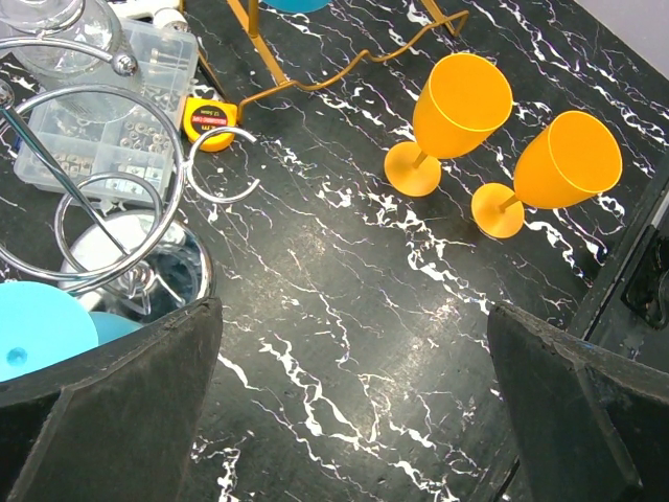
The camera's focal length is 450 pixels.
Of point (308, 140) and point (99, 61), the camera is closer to point (99, 61).
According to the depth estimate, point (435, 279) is 53 cm from the camera.
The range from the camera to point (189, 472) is 44 cm.
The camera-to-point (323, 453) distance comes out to 46 cm.
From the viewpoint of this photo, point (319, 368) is 48 cm away.
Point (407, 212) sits 55 cm from the camera.
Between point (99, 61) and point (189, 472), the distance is 36 cm.
